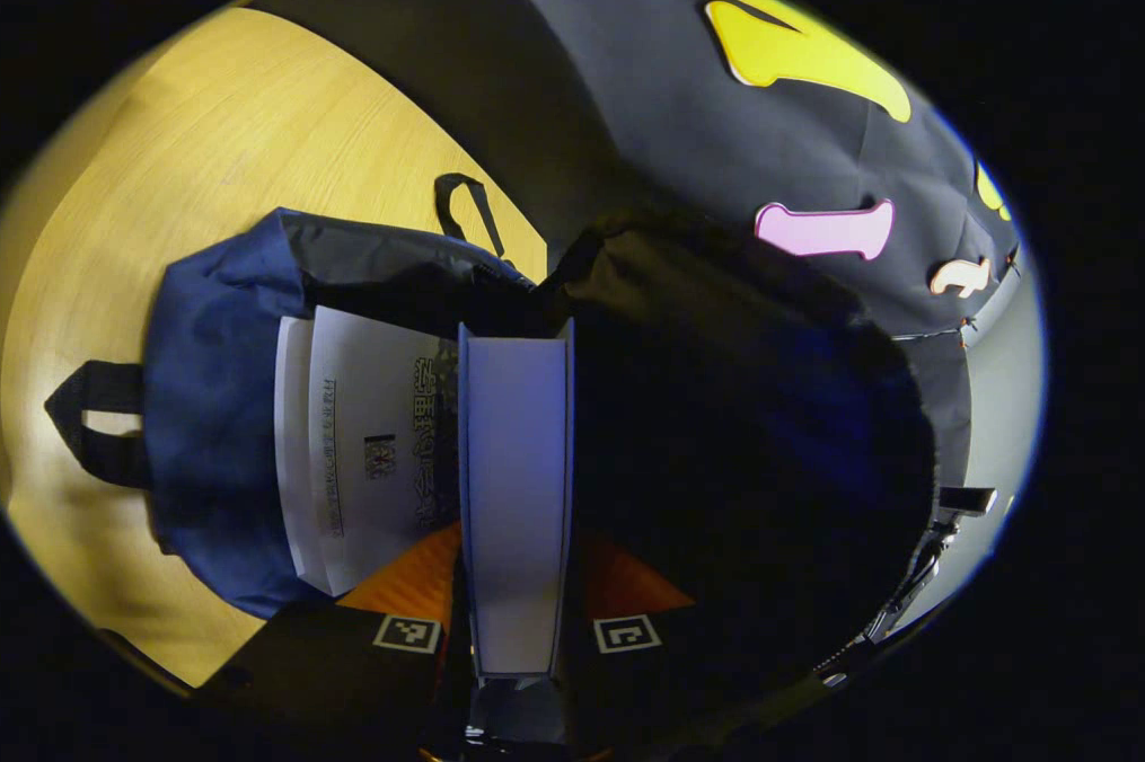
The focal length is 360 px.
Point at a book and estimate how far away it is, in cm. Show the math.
Location: (517, 370)
Endpoints: (460, 499), (571, 499)
Size in pixels = 571 - 460 = 111 px
Real size ≈ 3.4 cm
Depth = focal length × real size / size in pixels = 360 × 3.4 / 111 = 11.0 cm
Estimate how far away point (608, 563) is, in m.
0.11
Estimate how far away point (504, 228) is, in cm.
45.1
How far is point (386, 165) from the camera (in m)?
0.25
